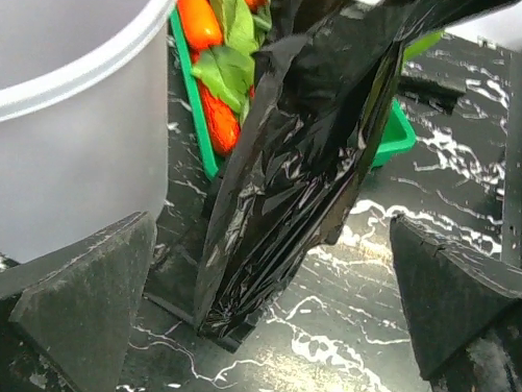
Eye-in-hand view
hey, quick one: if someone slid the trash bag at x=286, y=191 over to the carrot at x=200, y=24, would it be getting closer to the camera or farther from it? farther
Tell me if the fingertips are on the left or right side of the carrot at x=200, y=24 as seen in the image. right
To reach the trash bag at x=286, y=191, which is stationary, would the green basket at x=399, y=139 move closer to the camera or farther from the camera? closer
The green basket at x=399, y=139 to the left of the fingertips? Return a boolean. false
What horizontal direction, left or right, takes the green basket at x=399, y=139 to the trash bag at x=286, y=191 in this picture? left
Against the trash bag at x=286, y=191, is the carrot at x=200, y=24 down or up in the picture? up
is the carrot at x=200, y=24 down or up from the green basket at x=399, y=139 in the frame up
